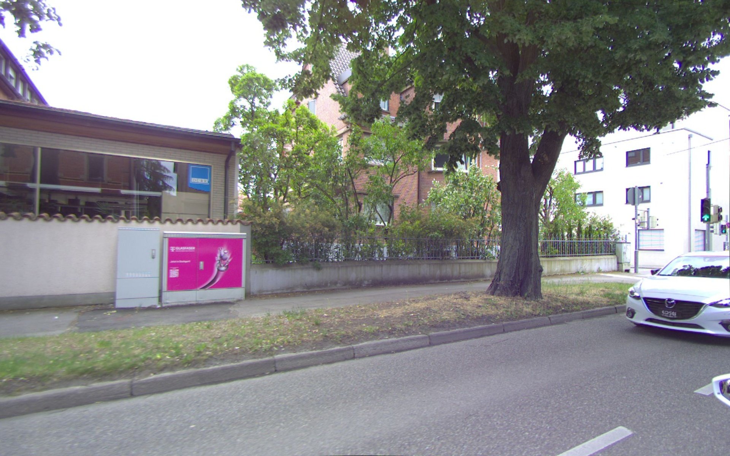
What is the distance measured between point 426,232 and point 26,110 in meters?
10.6

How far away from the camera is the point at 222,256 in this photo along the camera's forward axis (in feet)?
27.9

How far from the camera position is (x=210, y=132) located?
10415 mm

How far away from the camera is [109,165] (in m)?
12.9

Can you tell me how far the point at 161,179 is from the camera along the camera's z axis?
52.9 ft

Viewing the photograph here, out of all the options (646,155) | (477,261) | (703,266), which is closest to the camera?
(703,266)

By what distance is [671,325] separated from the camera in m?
6.92

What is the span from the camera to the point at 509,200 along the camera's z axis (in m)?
8.37

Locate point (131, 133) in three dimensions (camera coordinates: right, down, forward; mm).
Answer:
(-6136, -2434, 9731)

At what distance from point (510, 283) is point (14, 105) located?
11.5 meters

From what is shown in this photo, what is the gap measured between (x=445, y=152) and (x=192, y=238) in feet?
19.5

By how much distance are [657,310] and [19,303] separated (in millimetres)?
11818

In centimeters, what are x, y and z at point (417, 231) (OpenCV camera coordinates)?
(165, 1, 1250)

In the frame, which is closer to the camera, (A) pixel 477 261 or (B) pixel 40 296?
(B) pixel 40 296

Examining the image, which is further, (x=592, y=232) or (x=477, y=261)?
(x=592, y=232)

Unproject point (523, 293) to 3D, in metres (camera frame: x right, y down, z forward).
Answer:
(3.39, 1.33, 8.15)

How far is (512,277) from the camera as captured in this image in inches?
323

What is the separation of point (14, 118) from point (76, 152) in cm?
250

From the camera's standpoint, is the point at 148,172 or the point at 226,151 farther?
the point at 148,172

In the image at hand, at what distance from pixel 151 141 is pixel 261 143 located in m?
3.04

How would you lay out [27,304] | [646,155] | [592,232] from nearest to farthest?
[27,304]
[592,232]
[646,155]

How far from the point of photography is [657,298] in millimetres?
6599

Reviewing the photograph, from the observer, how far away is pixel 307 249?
10.8 meters
